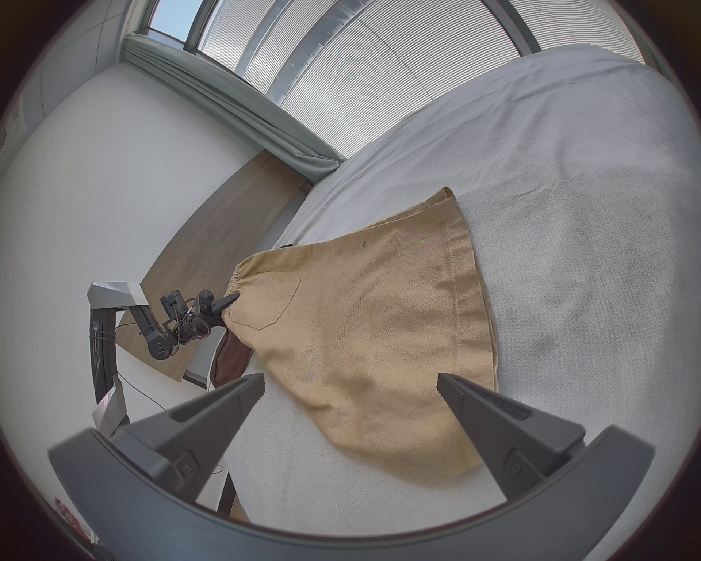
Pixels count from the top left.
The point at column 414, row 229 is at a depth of 0.208 meters.
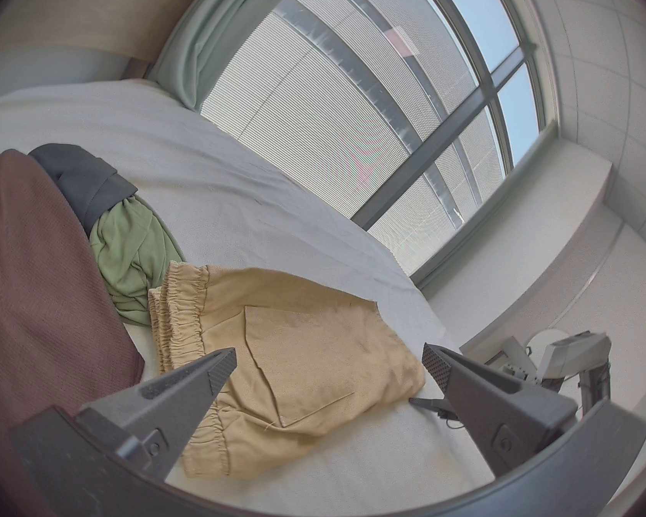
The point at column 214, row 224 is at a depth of 0.309 meters.
